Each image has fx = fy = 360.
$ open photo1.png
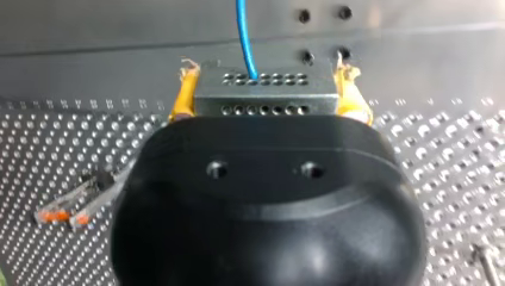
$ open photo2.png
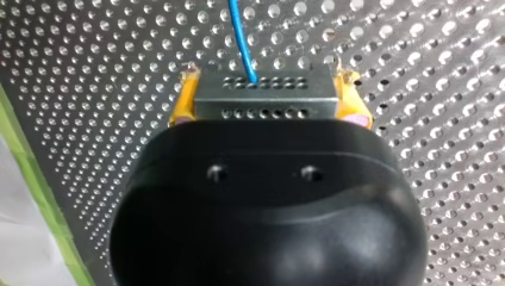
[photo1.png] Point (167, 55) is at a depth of 330 millimeters.
